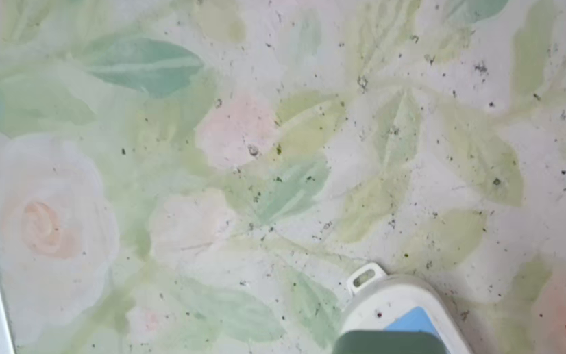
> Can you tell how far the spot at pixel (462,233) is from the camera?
21.2 cm from the camera.
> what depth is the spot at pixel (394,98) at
Somewhere near 22.2 cm.
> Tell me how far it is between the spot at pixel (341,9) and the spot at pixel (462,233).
Looks like 11.7 cm.
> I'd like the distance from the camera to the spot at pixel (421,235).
21.6 cm.
